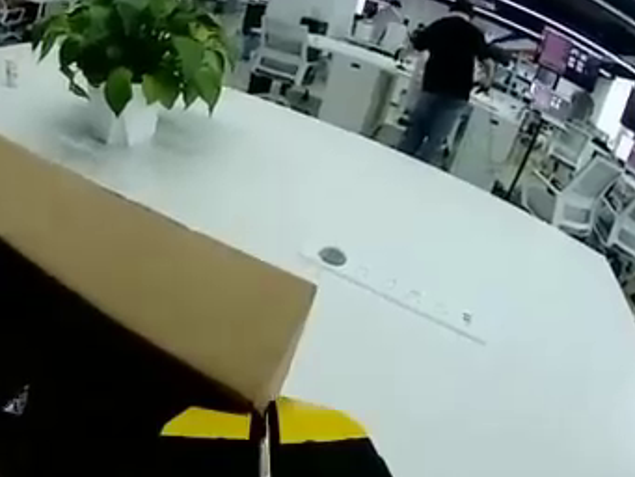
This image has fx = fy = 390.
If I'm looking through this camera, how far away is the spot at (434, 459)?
32.5 centimeters.

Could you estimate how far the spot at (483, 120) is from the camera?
275.0 centimeters.

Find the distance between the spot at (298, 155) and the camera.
82.2 centimeters.

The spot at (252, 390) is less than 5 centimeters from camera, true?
No.

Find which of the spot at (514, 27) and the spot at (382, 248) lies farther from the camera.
The spot at (514, 27).

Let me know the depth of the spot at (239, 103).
103.9 centimeters.

